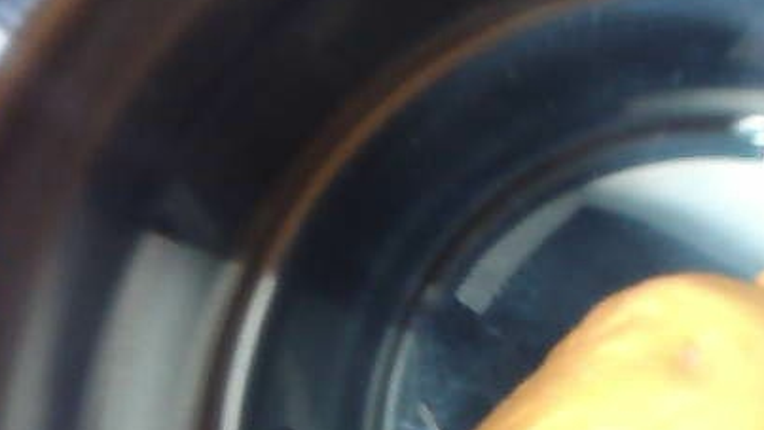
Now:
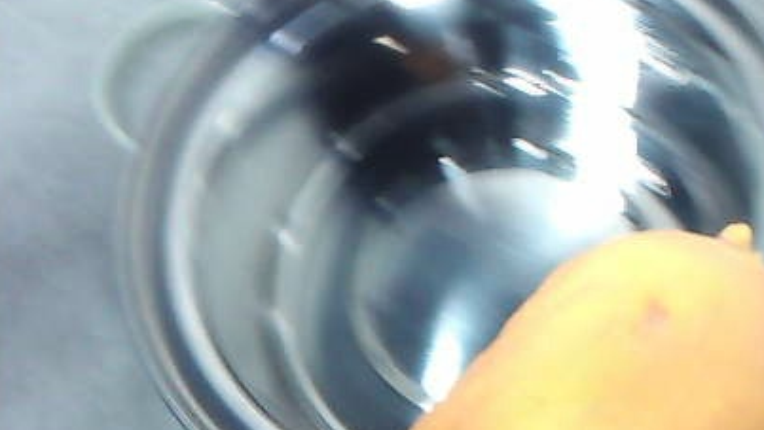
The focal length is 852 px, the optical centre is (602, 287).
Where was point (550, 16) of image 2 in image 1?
out of view
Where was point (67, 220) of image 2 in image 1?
out of view
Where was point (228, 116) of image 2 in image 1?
out of view
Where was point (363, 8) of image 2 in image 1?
out of view
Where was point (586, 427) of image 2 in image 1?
moved
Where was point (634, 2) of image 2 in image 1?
out of view
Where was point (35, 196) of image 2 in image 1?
out of view
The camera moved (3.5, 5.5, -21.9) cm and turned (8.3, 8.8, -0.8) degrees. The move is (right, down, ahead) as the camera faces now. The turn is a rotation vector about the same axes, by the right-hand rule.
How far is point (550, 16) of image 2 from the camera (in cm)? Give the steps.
Same point in image 1: out of view, so can't triangulate
Estimated depth ≈ 34.1 cm
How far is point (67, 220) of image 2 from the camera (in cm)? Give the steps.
Same point in image 1: out of view, so can't triangulate
Estimated depth ≈ 42.9 cm
